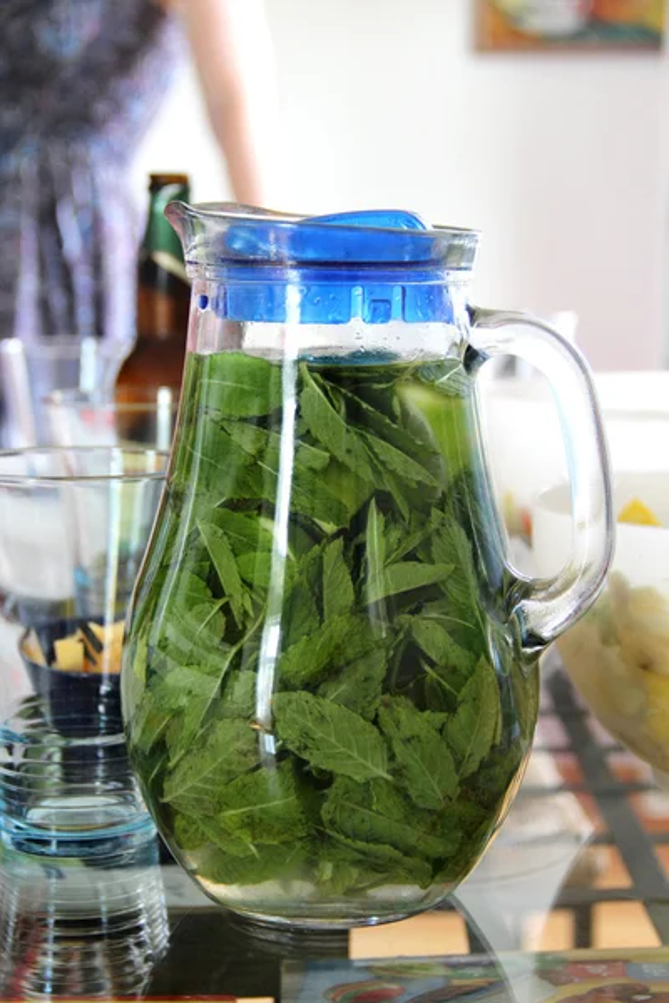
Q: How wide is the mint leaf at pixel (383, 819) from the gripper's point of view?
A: A gripper closing on the mint leaf at pixel (383, 819) needs an opening of about 19 millimetres.
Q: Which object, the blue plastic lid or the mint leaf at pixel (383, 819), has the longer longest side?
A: When the blue plastic lid is compared to the mint leaf at pixel (383, 819), the one with the greater longest dimension is the blue plastic lid.
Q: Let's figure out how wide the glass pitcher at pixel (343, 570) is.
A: The glass pitcher at pixel (343, 570) is roughly 153 millimetres across.
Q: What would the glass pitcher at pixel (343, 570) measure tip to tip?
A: The longest side of the glass pitcher at pixel (343, 570) is approximately 239 millimetres.
